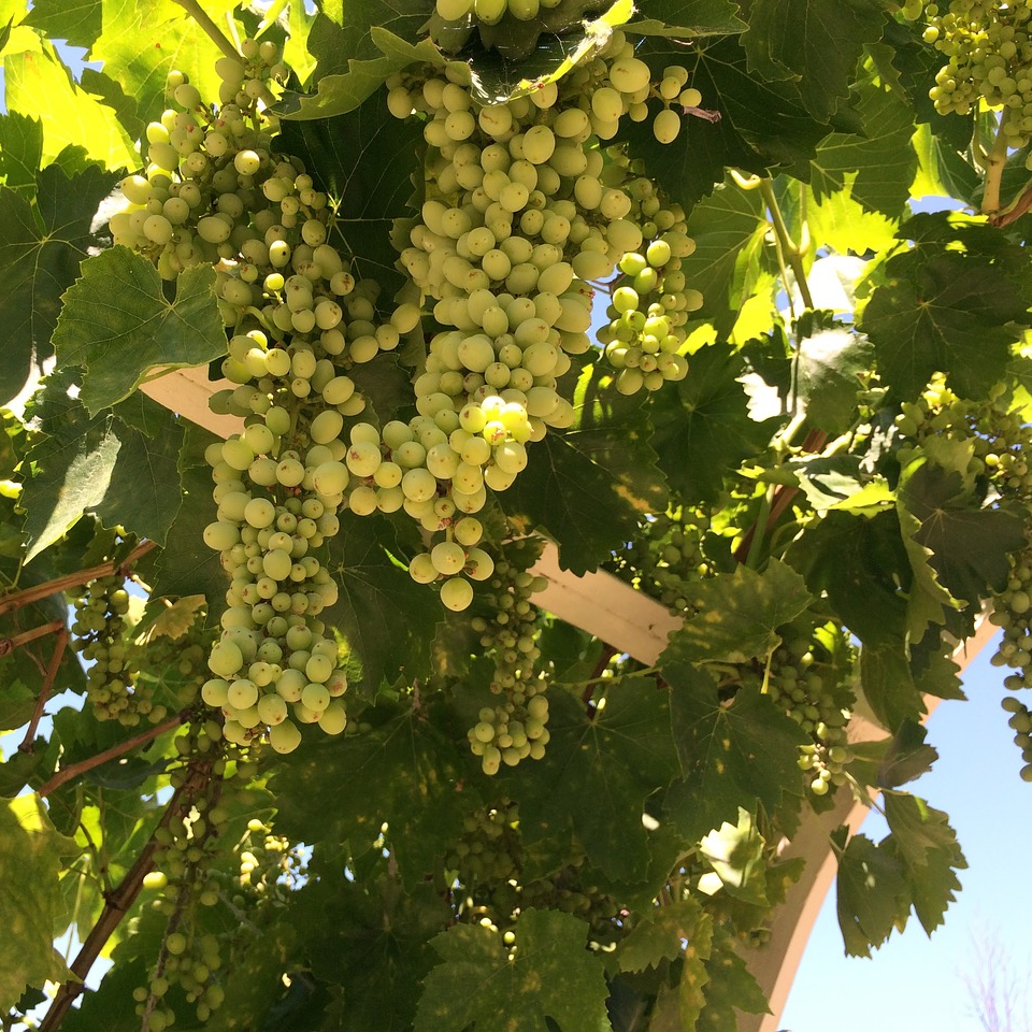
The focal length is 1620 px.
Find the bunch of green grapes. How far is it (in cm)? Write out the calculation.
Position in the image: (510, 267)
Endpoints: (447, 602), (613, 36)
Apparent span = √((613 - 447)² + (602 - 36)²) = 590 px
Actual span ≈ 23.3 cm
Distance = focal length × actual span / apparent span = 1620 × 23.3 / 590 = 64.0 cm
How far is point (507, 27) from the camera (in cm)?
65.9
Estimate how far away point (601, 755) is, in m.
1.01
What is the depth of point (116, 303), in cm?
68.1
